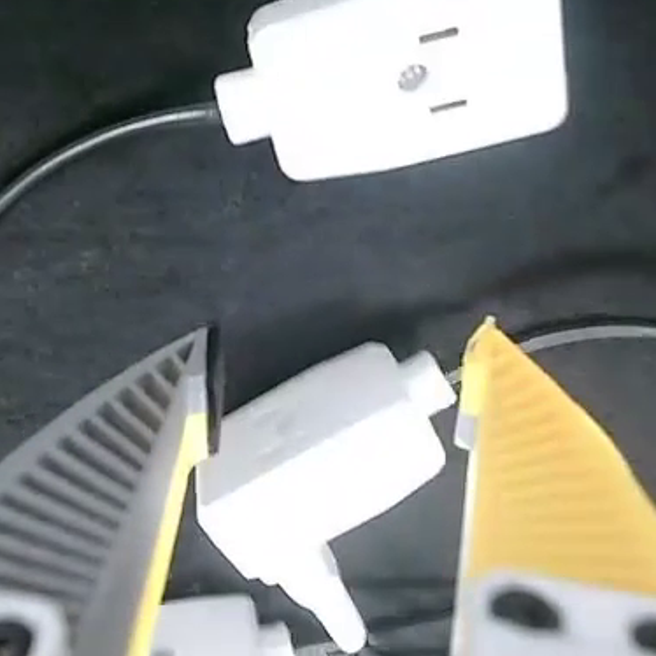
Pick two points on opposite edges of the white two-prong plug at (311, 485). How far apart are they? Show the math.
Actual size ≈ 5.9 cm
Endpoints: (266, 585), (375, 344)
Size in pixels = √((375 - 266)² + (585 - 344)²) = 265 px
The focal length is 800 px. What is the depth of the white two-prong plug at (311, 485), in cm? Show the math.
Distance from the camera = focal length × actual size / size in pixels = 800 × 5.9 / 265 = 17.8 cm
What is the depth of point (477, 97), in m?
0.131
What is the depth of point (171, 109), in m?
0.150
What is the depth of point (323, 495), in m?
0.166
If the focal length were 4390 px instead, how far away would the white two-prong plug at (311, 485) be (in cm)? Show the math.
Distance from the camera = focal length × actual size / size in pixels = 4390 × 5.9 / 265 = 97.7 cm
